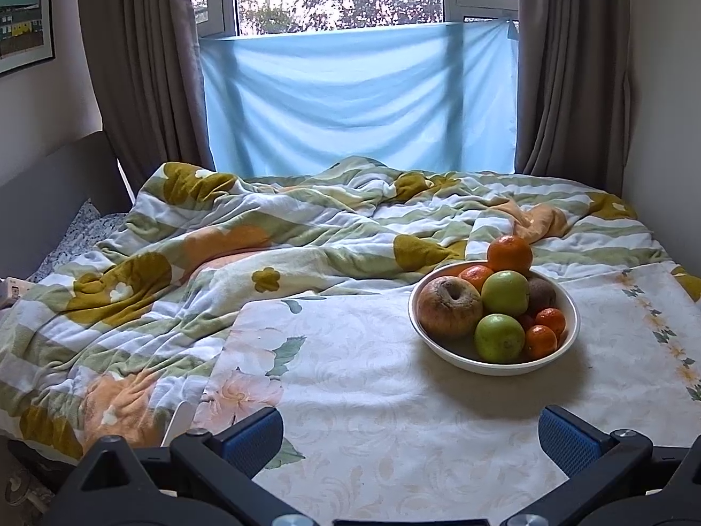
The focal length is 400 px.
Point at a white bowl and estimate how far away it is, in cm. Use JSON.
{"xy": [568, 338], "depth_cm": 39.8}
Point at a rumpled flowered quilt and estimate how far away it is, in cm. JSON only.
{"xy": [250, 256], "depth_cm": 86.1}
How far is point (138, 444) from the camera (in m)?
0.562
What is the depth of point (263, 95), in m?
1.342
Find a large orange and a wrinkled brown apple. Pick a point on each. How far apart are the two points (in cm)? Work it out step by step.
Large orange: pixel (509, 254), depth ≈ 45.7 cm
Wrinkled brown apple: pixel (448, 308), depth ≈ 39.6 cm
Difference across the image ≈ 10.3 cm
Depth difference = 45.7 - 39.6 = 6.1 cm
Straight-line distance = √(difference across the image² + depth difference²) = √(10.3² + 6.1²) = 12.0 cm
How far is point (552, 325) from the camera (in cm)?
41.5
